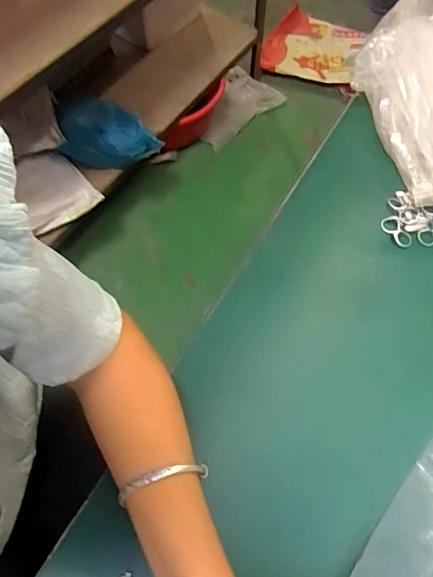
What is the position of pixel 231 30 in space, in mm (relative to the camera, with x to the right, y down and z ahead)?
(51, -885, 1572)

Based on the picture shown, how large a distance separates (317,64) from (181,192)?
0.825 meters

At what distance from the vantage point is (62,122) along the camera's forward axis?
1206 mm

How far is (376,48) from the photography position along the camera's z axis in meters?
0.574

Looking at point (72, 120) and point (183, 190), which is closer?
point (72, 120)

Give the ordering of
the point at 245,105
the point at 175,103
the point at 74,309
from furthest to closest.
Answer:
the point at 245,105 > the point at 175,103 > the point at 74,309

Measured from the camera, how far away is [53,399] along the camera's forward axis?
517 millimetres

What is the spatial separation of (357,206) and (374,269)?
0.266 ft

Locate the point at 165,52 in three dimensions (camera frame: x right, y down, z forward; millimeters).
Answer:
(-174, -807, 1567)

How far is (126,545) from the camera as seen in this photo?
1.180 ft

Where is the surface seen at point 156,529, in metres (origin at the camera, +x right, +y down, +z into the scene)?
(-0.038, 0.152, 0.288)

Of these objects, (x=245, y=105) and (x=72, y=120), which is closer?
(x=72, y=120)

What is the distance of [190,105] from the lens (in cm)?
144.4

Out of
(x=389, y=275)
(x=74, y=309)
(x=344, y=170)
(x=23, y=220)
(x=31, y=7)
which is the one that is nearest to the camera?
(x=23, y=220)

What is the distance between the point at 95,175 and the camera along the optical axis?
124.6cm

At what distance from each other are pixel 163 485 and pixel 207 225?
1095mm

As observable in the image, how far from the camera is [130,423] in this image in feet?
1.061

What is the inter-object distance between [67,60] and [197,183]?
51.6 centimetres

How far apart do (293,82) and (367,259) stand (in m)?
1.462

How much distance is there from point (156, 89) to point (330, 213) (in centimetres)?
106.5

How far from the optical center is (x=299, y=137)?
159.8cm

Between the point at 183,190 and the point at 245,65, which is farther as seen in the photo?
the point at 245,65

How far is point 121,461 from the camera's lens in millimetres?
322
